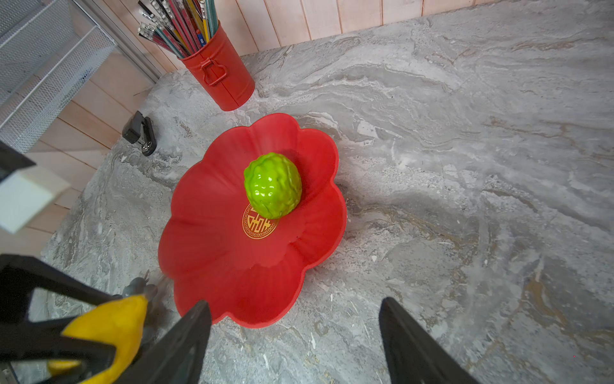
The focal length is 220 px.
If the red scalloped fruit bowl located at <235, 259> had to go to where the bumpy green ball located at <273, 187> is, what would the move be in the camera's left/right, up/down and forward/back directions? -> right: 55 mm, up: 90 mm, back: 50 mm
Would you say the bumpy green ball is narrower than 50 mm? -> no
